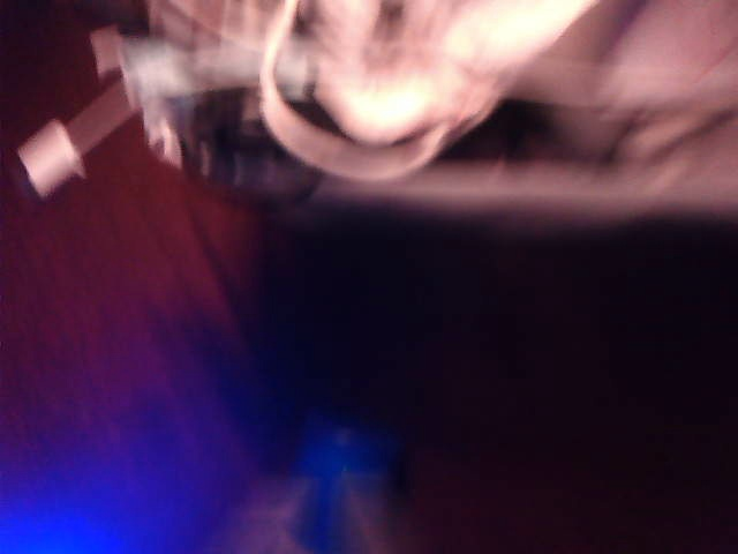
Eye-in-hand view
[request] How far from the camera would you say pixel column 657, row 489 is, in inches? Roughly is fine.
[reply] approximately 8 inches
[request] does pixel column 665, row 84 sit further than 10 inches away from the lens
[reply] no
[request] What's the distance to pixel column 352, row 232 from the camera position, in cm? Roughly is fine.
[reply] approximately 23 centimetres
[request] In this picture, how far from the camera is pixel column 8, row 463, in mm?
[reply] approximately 251 millimetres
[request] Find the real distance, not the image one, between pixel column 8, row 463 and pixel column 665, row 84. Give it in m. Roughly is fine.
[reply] approximately 0.31 metres
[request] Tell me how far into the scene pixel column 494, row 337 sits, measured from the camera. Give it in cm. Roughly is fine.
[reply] approximately 21 centimetres
